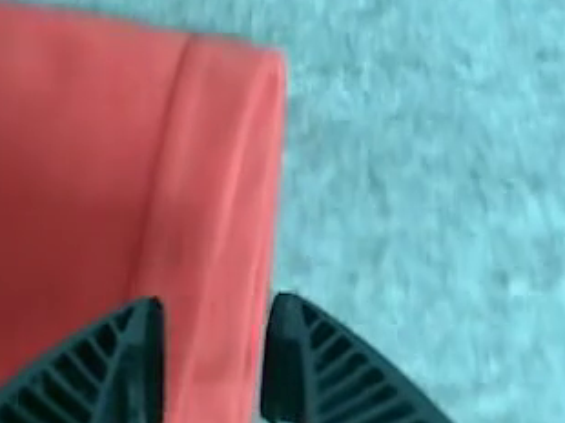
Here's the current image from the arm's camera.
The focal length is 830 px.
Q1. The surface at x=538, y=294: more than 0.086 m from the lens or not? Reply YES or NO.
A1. YES

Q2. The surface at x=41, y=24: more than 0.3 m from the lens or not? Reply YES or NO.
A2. NO

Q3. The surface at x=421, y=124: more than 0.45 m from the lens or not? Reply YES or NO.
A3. NO

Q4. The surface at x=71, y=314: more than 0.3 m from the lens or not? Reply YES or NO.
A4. NO

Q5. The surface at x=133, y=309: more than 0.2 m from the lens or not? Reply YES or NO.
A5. NO

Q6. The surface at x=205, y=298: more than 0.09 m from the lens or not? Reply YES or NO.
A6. YES

